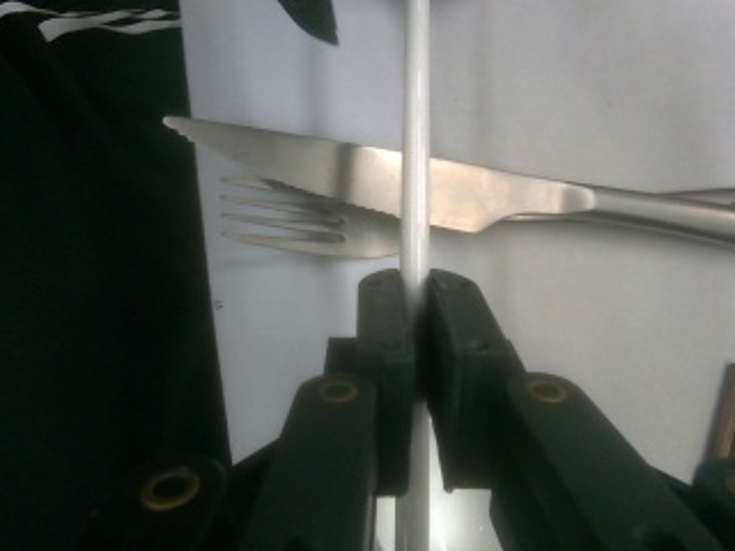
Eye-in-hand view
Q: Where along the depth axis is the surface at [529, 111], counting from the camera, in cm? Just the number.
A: 17.1
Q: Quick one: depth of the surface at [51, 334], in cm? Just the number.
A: 17.3
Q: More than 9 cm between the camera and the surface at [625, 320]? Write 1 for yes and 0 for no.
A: 1
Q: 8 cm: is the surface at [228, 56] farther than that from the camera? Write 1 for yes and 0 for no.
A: 1
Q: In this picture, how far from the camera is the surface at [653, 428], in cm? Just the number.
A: 16.2
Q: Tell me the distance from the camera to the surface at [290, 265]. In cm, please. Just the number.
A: 16.2
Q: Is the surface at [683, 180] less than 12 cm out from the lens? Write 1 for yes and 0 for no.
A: 0
